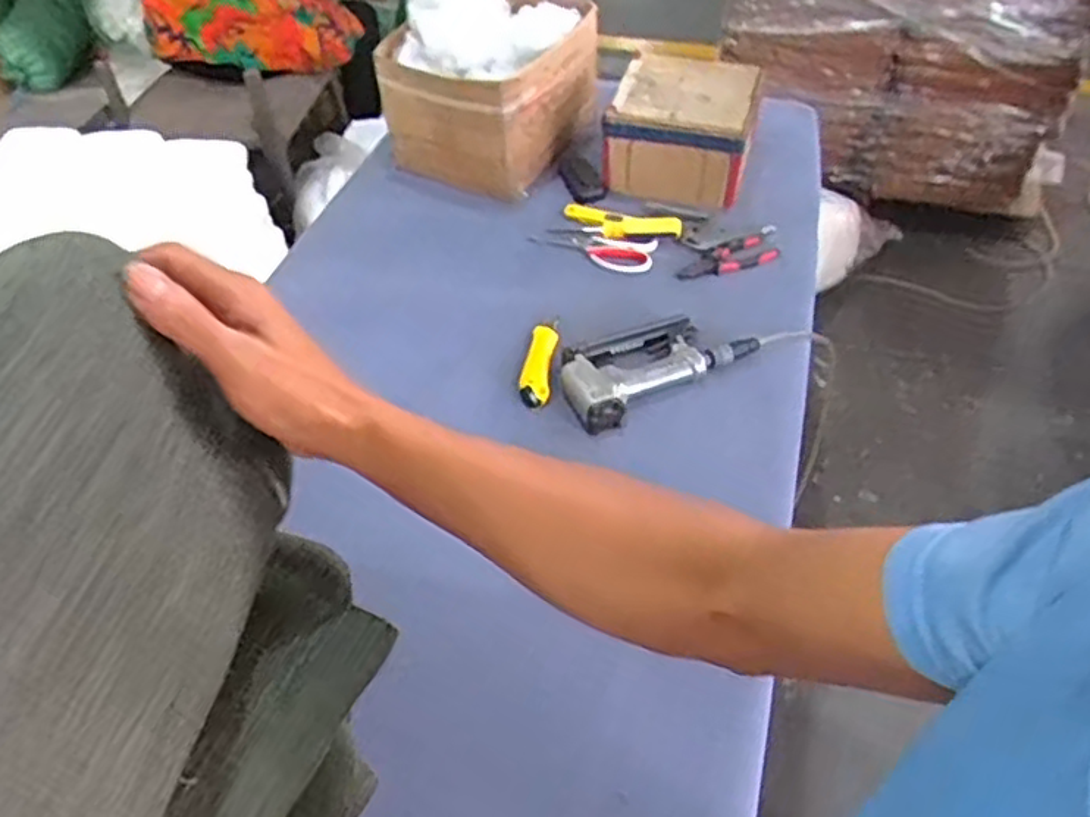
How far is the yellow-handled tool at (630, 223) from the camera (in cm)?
123.8
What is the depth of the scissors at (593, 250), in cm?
121.8
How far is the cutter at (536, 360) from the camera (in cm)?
104.8
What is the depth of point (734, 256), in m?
1.177
